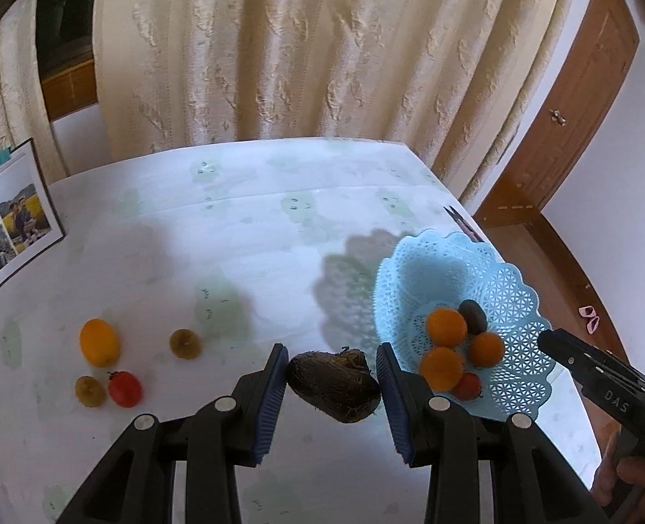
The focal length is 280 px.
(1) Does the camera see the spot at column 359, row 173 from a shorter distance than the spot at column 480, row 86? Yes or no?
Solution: Yes
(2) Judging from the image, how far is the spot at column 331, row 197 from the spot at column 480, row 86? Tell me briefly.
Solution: ~27.2 inches
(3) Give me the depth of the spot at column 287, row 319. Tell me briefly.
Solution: Roughly 9.7 inches.
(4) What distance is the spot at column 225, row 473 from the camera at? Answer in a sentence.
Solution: Its depth is about 1.9 inches.
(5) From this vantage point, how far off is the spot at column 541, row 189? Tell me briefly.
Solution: About 60.5 inches from the camera.
